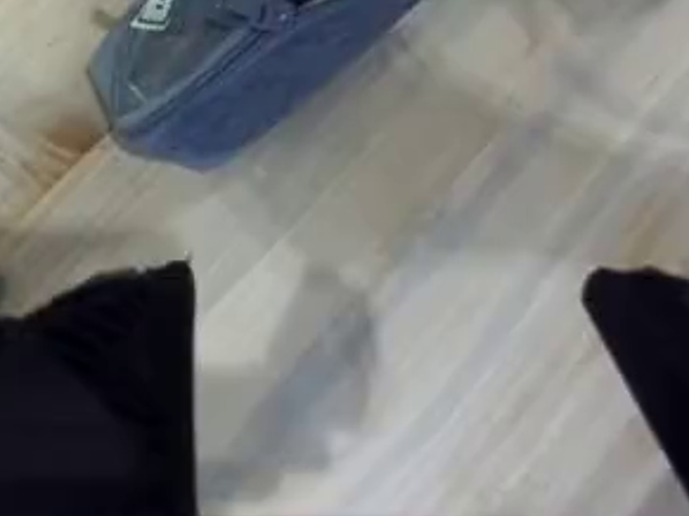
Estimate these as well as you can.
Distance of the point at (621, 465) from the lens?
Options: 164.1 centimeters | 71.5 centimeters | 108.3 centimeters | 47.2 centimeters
47.2 centimeters
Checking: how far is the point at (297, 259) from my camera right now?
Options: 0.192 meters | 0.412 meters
0.412 meters
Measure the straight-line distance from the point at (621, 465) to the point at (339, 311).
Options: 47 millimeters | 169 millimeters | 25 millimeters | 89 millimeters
169 millimeters
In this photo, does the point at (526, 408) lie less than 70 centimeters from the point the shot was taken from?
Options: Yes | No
Yes
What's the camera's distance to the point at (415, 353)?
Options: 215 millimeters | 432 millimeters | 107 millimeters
432 millimeters
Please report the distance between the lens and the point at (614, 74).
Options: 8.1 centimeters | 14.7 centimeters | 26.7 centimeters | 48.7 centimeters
48.7 centimeters
